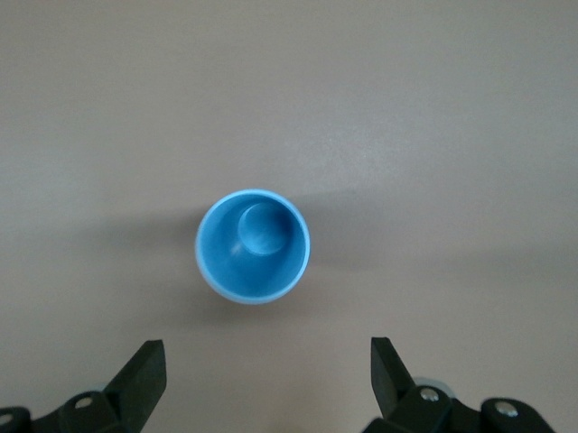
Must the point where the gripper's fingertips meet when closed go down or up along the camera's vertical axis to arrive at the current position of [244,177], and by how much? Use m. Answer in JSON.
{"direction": "up", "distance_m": 0.100}

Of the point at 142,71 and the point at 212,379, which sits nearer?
the point at 142,71

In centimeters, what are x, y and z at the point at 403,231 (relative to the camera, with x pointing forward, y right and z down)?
(34.8, 11.2, 1.3)

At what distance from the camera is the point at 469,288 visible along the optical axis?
1.161 feet

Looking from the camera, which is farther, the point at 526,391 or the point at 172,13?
the point at 526,391

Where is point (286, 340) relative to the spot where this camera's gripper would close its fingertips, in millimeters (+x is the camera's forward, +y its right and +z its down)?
(196, 6, 67)

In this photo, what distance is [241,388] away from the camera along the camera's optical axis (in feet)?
1.199

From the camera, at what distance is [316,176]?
0.344 meters

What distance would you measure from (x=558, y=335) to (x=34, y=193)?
553 millimetres

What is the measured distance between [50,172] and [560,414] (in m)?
0.582

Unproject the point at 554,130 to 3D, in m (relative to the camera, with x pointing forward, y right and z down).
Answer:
(0.338, 0.256, -0.086)

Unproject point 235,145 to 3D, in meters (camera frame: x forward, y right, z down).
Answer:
(0.341, -0.055, -0.071)

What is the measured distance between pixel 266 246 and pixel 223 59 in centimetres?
18.7

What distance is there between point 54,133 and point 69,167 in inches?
1.40

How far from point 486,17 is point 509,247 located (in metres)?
0.224

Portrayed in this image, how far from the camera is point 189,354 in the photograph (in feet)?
1.188

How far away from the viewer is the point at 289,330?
0.359 m

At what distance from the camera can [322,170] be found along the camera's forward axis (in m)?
0.343

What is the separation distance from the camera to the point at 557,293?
35.4 cm

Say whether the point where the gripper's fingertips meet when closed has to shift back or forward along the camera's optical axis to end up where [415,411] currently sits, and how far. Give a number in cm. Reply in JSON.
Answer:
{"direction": "back", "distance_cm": 6.8}

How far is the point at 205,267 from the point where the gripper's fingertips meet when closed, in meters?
0.122

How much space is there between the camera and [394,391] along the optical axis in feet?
0.374

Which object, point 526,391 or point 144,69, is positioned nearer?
point 144,69

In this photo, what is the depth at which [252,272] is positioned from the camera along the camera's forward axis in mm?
322

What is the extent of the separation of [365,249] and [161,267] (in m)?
0.207
